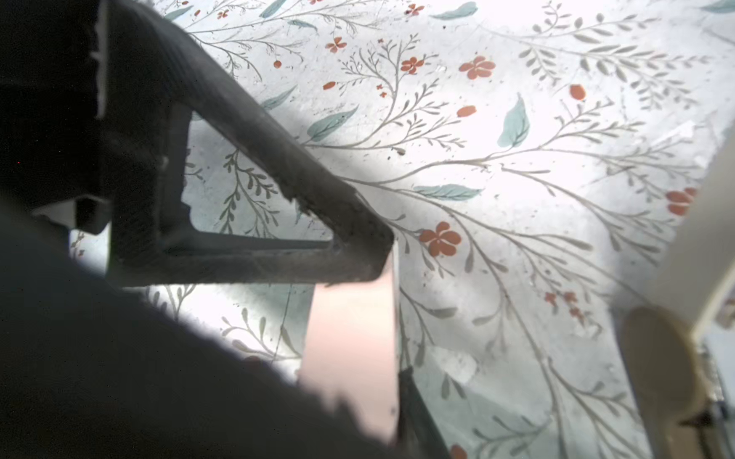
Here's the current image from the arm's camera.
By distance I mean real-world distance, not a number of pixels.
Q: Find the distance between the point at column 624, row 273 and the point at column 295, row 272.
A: 4.4 in.
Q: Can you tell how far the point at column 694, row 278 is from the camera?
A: 2.7 in.
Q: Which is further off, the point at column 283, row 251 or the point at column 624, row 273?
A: The point at column 624, row 273.
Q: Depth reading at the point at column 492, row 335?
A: 4.0 in.
